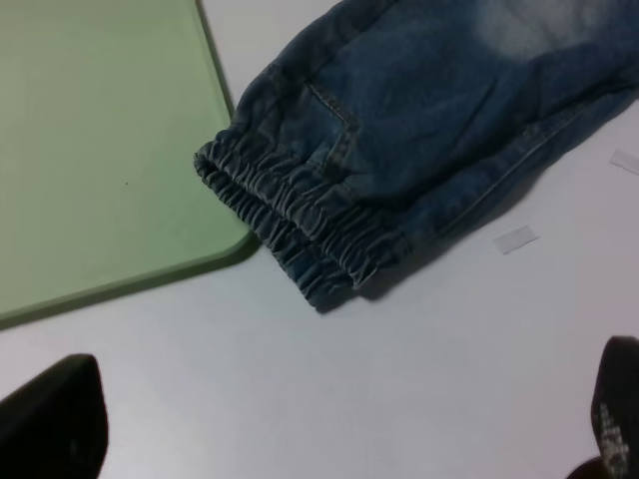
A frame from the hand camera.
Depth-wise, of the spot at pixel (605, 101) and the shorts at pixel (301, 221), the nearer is the shorts at pixel (301, 221).
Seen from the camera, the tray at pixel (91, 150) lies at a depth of 45.1 centimetres.
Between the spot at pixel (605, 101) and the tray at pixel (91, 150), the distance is 37.6 centimetres.
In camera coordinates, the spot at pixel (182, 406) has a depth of 35.2 centimetres.
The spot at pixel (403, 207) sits 38.9 centimetres from the camera.
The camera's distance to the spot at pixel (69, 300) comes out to 38.5 centimetres.
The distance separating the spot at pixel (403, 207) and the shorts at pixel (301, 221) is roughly 7.2 centimetres.
